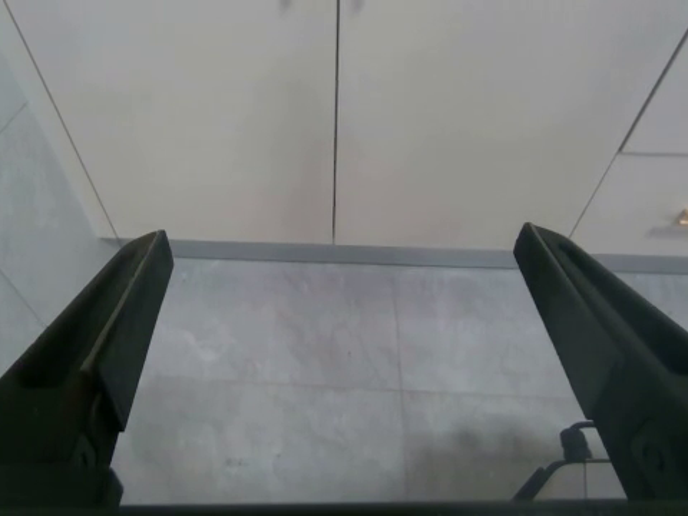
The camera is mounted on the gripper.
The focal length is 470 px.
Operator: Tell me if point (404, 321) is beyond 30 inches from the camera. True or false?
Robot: true
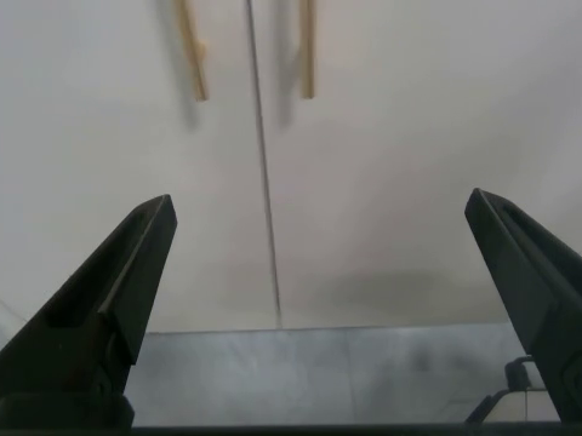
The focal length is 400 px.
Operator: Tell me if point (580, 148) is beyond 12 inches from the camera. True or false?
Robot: true
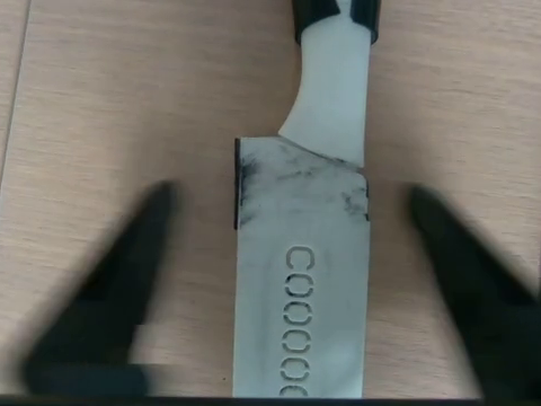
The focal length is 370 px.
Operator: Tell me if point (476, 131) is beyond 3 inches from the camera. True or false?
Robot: true
